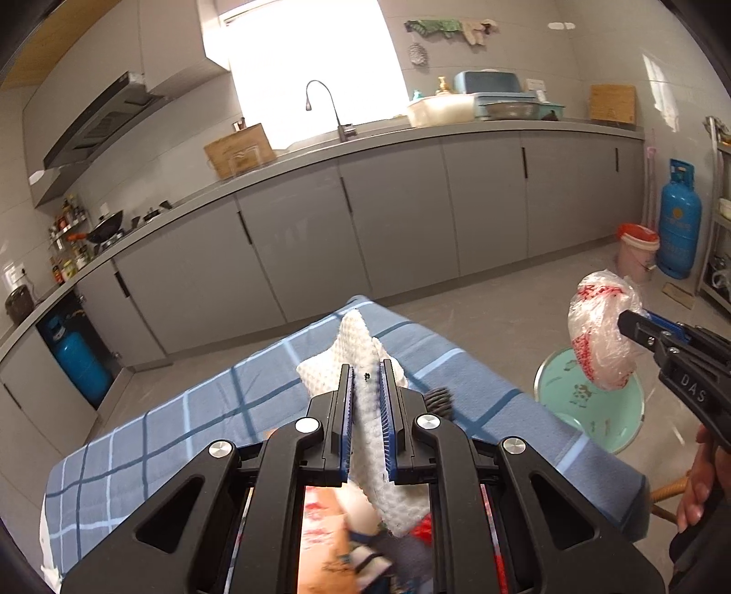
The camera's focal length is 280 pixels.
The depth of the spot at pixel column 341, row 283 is 124 centimetres.
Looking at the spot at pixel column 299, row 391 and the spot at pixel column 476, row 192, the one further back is the spot at pixel column 476, row 192.
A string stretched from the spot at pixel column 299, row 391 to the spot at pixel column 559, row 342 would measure 100 centimetres.
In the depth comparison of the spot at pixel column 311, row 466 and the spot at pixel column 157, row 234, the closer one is the spot at pixel column 311, row 466.
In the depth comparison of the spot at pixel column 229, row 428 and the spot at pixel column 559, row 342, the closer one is the spot at pixel column 229, row 428.
